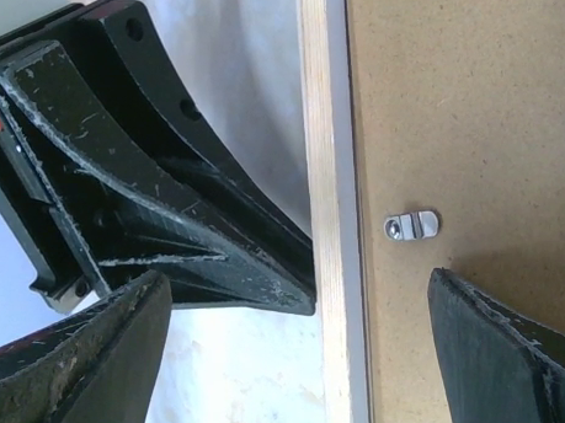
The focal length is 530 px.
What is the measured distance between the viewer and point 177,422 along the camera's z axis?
1.254 feet

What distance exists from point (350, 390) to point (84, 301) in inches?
4.32

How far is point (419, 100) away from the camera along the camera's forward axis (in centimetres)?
14.2

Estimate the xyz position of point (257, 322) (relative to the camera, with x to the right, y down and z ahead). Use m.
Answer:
(-0.012, 0.054, 0.263)

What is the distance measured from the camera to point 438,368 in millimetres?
155

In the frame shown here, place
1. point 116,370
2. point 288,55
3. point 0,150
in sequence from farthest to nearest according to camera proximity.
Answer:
point 288,55 → point 0,150 → point 116,370

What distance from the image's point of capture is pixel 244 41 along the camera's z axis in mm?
232

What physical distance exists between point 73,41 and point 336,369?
14.1 centimetres

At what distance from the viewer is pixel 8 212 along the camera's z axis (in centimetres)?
18.4

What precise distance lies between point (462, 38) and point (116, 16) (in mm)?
113

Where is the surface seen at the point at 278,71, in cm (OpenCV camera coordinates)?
(-0.1, -5.6, 21.4)

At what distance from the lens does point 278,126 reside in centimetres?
22.0

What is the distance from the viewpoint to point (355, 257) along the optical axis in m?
0.172

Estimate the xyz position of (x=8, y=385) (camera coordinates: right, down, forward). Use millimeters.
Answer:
(-37, 24, 74)

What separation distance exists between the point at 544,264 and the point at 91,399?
0.329 feet

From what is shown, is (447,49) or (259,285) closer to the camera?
(447,49)

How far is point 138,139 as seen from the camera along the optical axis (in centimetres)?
19.4

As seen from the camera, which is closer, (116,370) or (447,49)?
(116,370)

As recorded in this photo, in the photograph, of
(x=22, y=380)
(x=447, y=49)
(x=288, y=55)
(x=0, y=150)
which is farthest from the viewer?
(x=288, y=55)

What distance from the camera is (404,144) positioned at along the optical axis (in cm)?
15.0

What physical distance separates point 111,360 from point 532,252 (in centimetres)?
9.6

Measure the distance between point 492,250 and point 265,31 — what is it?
5.26 inches

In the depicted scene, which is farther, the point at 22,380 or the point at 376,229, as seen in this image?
the point at 376,229
